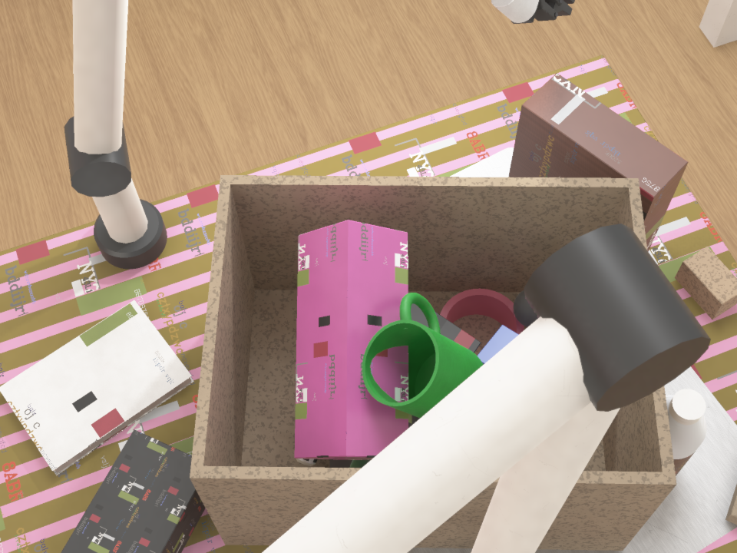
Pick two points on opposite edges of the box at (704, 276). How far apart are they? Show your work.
Physical size ≈ 7.1 cm
Opposite edges: (688, 258), (731, 307)
Size in pixels = √((731 - 688)² + (307 - 258)²) = 65 px
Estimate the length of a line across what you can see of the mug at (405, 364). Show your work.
Physical size ≈ 7.9 cm
Opposite edges: (371, 395), (440, 333)
Size in pixels = √((440 - 371)² + (395 - 333)²) = 93 px
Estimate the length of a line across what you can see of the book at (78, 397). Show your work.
Physical size ≈ 17.1 cm
Opposite edges: (26, 432), (164, 340)
Size in pixels = √((164 - 26)² + (432 - 340)²) = 166 px
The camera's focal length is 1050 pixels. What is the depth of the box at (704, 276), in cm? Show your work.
Distance from the camera = focal length · physical size / size in pixels = 1050 · 7.1 / 65 = 114.7 cm
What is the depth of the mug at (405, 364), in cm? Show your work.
Distance from the camera = focal length · physical size / size in pixels = 1050 · 7.9 / 93 = 89.2 cm
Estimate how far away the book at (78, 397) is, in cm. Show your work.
Distance from the camera = focal length · physical size / size in pixels = 1050 · 17.1 / 166 = 108.2 cm
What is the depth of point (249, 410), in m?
1.125
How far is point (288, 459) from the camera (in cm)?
109.9
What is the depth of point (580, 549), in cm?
105.1
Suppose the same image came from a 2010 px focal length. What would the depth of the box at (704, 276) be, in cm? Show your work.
Distance from the camera = focal length · physical size / size in pixels = 2010 · 7.1 / 65 = 219.6 cm
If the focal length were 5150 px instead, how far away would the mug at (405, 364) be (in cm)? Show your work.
Distance from the camera = focal length · physical size / size in pixels = 5150 · 7.9 / 93 = 437.5 cm
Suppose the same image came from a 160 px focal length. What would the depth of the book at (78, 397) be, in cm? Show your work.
Distance from the camera = focal length · physical size / size in pixels = 160 · 17.1 / 166 = 16.5 cm
